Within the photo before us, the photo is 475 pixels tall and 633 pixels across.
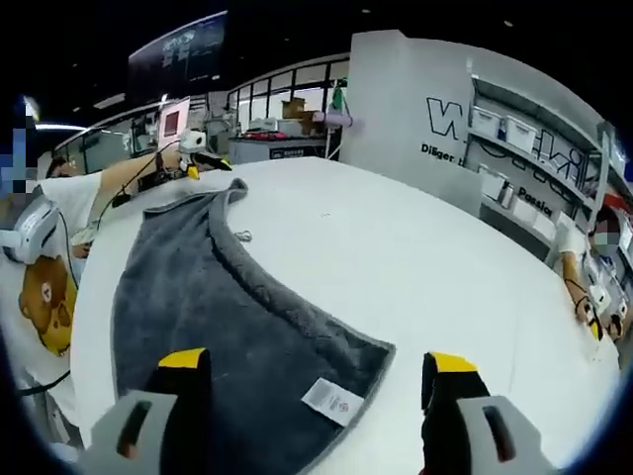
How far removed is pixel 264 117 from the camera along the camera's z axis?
4.57 metres

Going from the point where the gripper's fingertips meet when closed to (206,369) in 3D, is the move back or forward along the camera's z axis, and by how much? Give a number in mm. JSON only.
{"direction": "back", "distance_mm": 44}

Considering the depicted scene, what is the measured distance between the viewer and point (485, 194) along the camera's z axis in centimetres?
143.1

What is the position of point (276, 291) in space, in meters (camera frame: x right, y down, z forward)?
(-0.051, 0.047, 0.252)

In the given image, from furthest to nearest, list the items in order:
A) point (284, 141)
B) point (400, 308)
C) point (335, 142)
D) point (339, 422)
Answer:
point (335, 142) > point (284, 141) > point (400, 308) > point (339, 422)

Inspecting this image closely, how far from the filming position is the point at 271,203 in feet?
1.79

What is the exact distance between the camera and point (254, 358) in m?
0.19

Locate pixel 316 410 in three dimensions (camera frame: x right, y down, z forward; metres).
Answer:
(-0.002, 0.141, 0.148)

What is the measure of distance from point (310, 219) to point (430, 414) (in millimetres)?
455

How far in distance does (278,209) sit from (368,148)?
2.56 m

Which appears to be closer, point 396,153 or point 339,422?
point 339,422

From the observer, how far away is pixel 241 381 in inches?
6.52

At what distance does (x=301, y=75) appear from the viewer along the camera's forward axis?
10.892 feet

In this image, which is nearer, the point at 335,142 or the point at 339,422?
the point at 339,422

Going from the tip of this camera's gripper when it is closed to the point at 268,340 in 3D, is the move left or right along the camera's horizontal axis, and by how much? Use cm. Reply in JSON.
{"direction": "left", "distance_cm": 6.5}

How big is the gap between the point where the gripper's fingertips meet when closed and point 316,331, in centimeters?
9.7

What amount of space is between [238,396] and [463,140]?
107.87 inches

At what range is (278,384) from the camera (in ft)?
0.56

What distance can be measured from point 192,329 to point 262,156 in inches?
97.65

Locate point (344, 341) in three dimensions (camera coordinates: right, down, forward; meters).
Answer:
(0.029, 0.097, 0.212)

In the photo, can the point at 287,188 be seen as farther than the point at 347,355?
Yes

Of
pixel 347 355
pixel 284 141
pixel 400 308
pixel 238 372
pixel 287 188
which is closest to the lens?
pixel 238 372

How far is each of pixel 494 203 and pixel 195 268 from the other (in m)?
2.06

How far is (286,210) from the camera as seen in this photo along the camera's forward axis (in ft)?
1.69

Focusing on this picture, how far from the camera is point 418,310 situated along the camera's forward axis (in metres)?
0.28

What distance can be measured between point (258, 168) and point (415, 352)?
93.3cm

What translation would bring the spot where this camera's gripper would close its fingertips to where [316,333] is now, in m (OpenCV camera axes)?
(-0.012, 0.033, 0.090)
